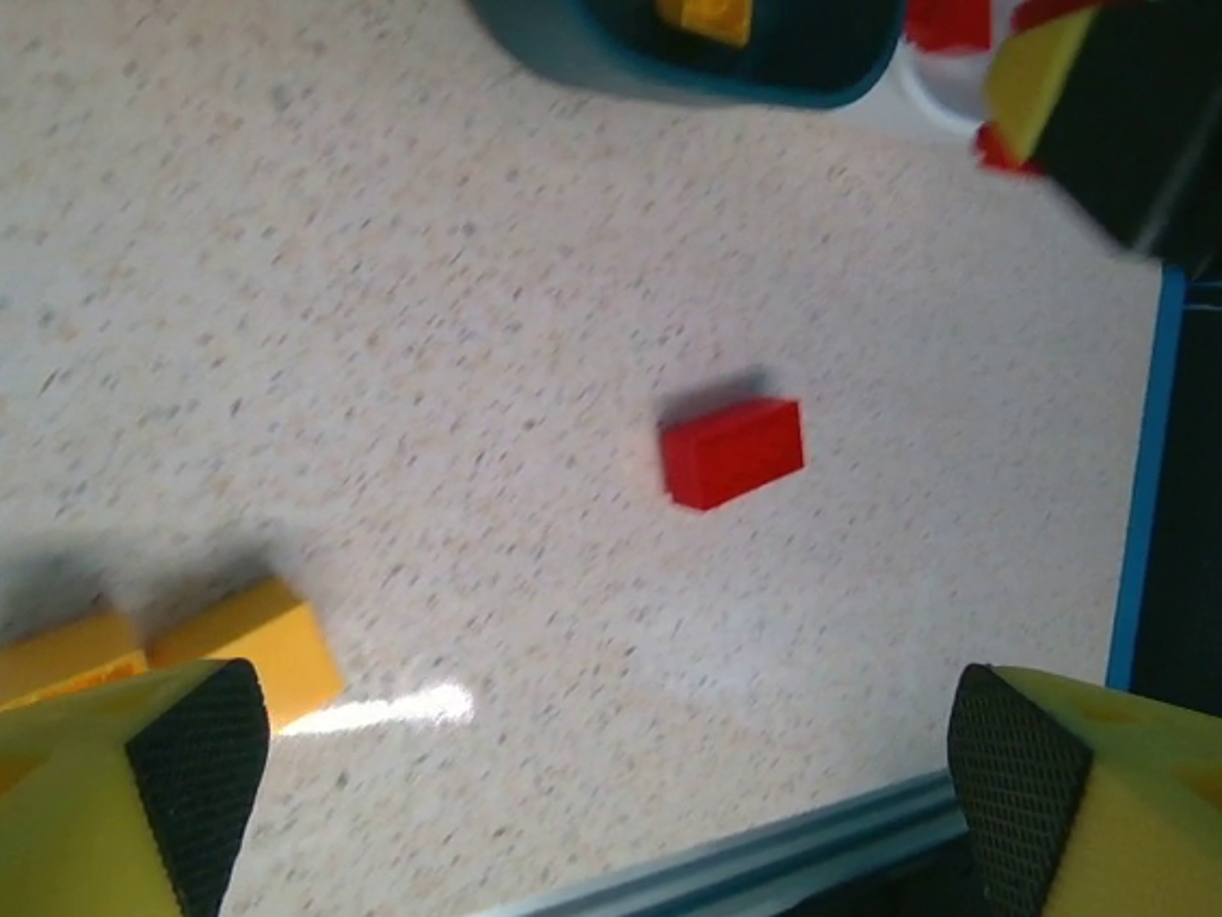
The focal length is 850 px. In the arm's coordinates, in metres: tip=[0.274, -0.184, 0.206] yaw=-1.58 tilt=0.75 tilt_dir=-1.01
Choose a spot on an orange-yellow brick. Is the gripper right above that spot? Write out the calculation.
Orange-yellow brick: at (264, 626)
Where the gripper would land: (200, 464)
Error right in the image ≈ 0.008 m
Error up in the image ≈ -0.042 m
Image right, in the arm's axes = (cos(yaw), sin(yaw)) = (cos(-1.58), sin(-1.58)) = (-0.009, -1.000)
Image up, in the arm's axes = (-sin(yaw), cos(yaw)) = (1.000, -0.009)
Move = error right × image right + error up × image up = 0.008 × (-0.009, -1.000) + (-0.042) × (1.000, -0.009) = (-0.042, -0.008) m
Goal = tip + move = (0.274, -0.184) + (-0.042, -0.008) = (0.232, -0.192) m
Length of the move = √((-0.042)² + (-0.008)²) = 0.043 m
Lined up (within 0.02 m)? 0.043 ≥ 0.02, so no
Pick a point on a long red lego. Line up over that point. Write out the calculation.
Long red lego: at (736, 450)
Where the gripper would land: (200, 464)
Error right in the image ≈ 0.198 m
Error up in the image ≈ -0.011 m
Image right, in the arm's axes = (cos(yaw), sin(yaw)) = (cos(-1.58), sin(-1.58)) = (-0.009, -1.000)
Image up, in the arm's axes = (-sin(yaw), cos(yaw)) = (1.000, -0.009)
Move = error right × image right + error up × image up = 0.198 × (-0.009, -1.000) + (-0.011) × (1.000, -0.009) = (-0.013, -0.198) m
Goal = tip + move = (0.274, -0.184) + (-0.013, -0.198) = (0.261, -0.382) m
Length of the move = √((-0.013)² + (-0.198)²) = 0.198 m
Lined up before the move (within 0.02 m)? 0.198 ≥ 0.02, so no
